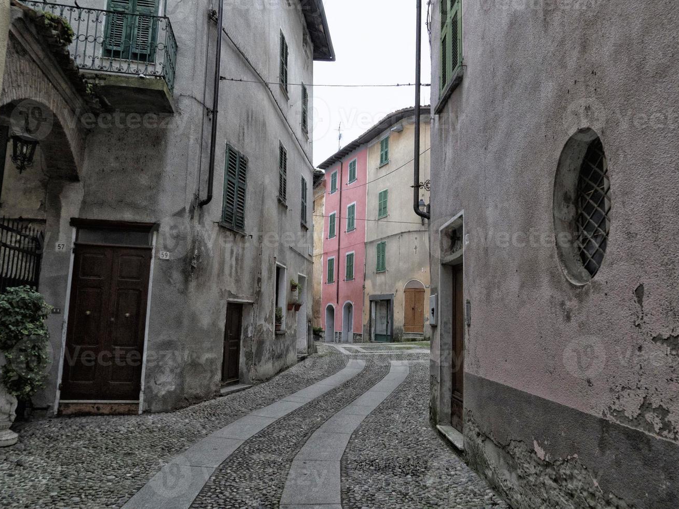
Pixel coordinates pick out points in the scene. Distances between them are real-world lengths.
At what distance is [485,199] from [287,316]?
27.1 feet

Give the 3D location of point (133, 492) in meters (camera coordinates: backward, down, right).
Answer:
(-4.14, 1.93, -1.67)

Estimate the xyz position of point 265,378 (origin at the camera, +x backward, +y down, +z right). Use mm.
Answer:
(-10396, 2532, -1508)

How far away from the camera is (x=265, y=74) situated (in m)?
10.7

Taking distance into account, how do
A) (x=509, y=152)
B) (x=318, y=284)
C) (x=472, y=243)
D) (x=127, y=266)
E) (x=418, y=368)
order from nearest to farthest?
(x=509, y=152) → (x=472, y=243) → (x=127, y=266) → (x=418, y=368) → (x=318, y=284)

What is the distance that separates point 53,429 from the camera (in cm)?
608

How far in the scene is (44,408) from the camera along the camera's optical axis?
6.89 m

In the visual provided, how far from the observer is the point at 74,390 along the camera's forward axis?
705 centimetres

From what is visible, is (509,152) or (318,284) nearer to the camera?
(509,152)

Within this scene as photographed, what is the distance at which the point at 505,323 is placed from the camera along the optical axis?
14.2 ft

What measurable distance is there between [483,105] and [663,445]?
368 centimetres

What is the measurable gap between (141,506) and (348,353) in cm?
1288

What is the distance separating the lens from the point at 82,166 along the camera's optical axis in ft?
24.0

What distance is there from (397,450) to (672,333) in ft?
12.7

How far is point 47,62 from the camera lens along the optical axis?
18.6 ft

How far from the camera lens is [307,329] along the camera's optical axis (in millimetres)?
15423

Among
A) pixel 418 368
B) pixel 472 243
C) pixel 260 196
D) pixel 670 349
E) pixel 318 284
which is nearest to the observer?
pixel 670 349

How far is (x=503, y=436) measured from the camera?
13.8 ft

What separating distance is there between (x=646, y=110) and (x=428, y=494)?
10.9 ft

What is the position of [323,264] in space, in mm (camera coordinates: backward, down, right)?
(-30572, 609, -969)

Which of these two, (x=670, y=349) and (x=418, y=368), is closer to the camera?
(x=670, y=349)

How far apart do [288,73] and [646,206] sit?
1141 centimetres

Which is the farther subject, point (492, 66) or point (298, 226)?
point (298, 226)
